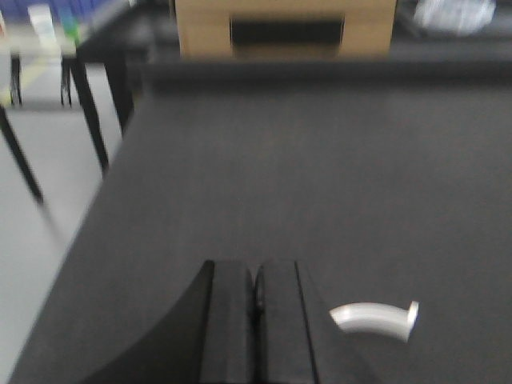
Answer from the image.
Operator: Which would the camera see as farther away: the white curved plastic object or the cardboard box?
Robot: The cardboard box
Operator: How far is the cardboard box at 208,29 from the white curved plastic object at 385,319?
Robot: 0.661 meters
